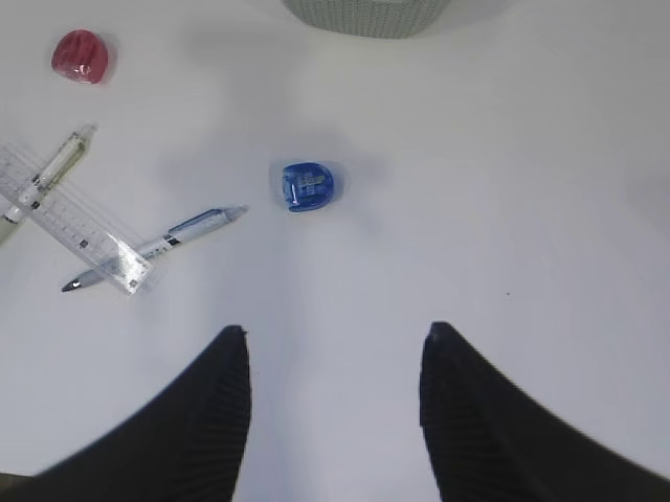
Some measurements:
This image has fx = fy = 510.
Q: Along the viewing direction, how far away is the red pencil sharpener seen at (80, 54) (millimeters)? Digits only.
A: 417
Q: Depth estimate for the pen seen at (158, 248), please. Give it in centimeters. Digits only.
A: 40.2
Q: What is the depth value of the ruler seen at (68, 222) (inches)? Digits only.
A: 16.3
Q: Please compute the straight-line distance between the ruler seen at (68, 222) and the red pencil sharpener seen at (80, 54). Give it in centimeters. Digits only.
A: 13.5
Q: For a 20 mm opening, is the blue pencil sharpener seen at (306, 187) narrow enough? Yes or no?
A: no
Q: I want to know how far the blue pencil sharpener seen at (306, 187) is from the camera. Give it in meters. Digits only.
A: 0.399
